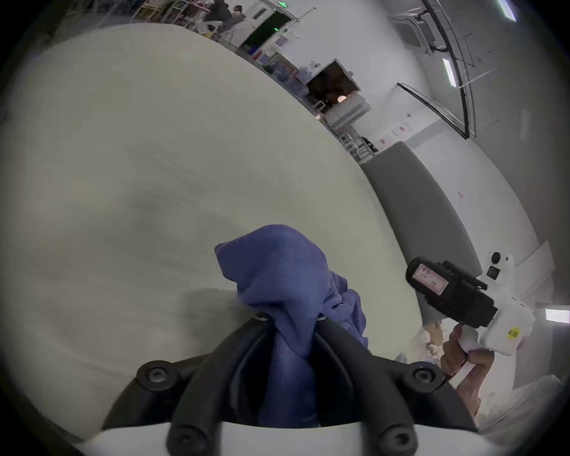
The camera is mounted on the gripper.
[request] whats closer to the camera pixel (363,96) or pixel (143,207)
[reply] I'd say pixel (143,207).
[request] What distance separates pixel (141,169) from the camera? Roughly is fine.
[reply] Looks like 136 millimeters.
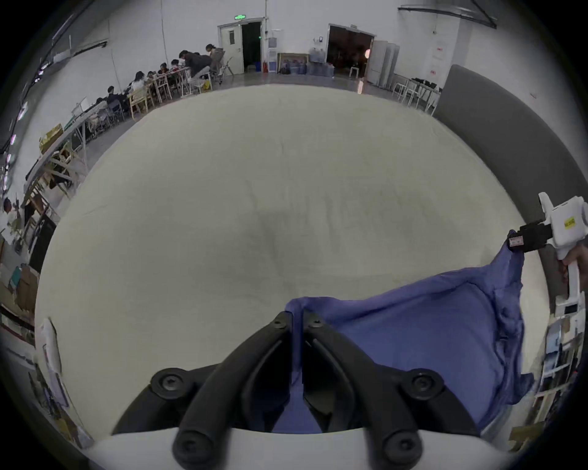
[request] whats closer to the camera pixel (166,310) or pixel (173,165)
[reply] I'd say pixel (166,310).
[request] What distance separates pixel (375,261) from the camera? Roughly is fine.
[reply] Looks like 220 millimeters.
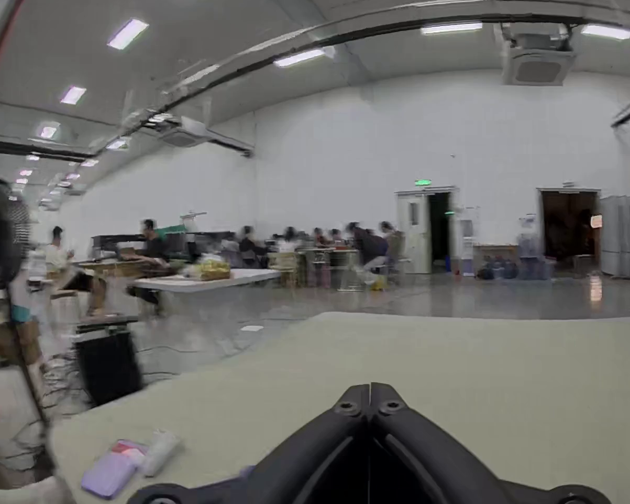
[request] What distance separates pixel (559,141) from the camera? Roughly is fine.
[reply] Looks like 5138 millimeters.
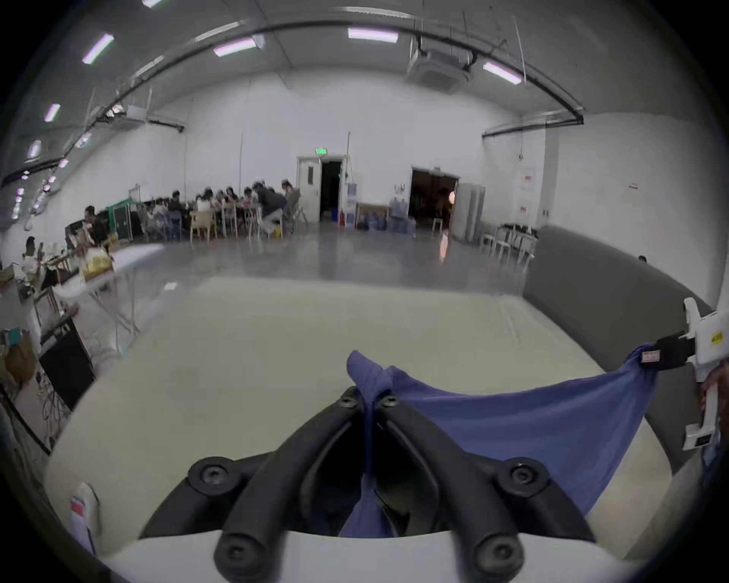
[request] What distance separates pixel (510,264) from the camera? Roughly is fine.
[reply] Looks like 4437 millimeters.
